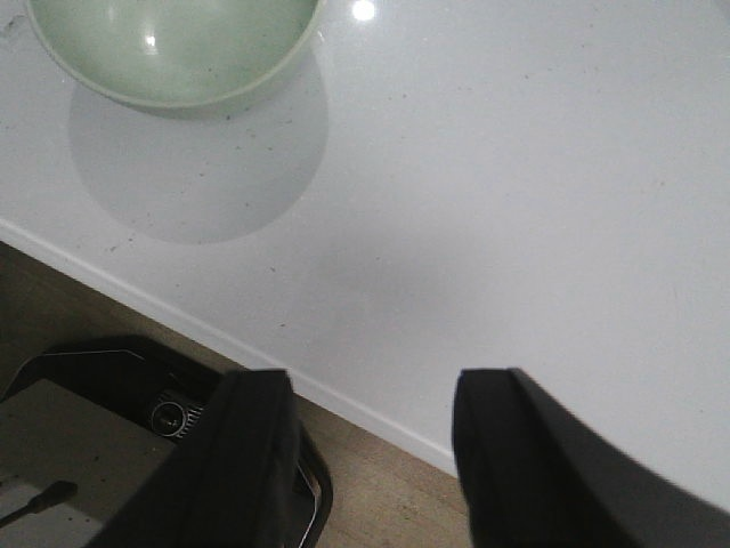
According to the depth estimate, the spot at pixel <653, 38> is 31.7 centimetres from the camera.
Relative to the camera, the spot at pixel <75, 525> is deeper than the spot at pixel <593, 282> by 29.3 centimetres.
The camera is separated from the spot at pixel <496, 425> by 9.3 centimetres.
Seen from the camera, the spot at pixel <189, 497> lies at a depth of 7.7 centimetres.
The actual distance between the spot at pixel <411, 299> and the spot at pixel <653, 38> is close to 20.1 centimetres.
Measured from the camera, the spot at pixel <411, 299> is 28.9 centimetres away.
